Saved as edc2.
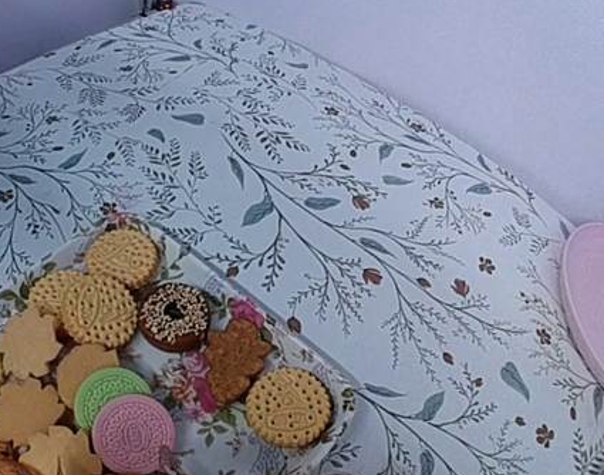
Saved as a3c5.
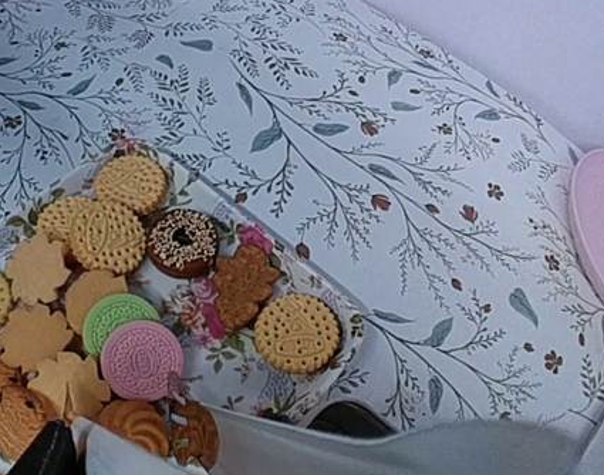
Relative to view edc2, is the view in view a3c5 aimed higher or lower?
lower
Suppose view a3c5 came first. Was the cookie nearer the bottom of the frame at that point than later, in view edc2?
no
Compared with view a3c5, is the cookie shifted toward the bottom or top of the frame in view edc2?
bottom
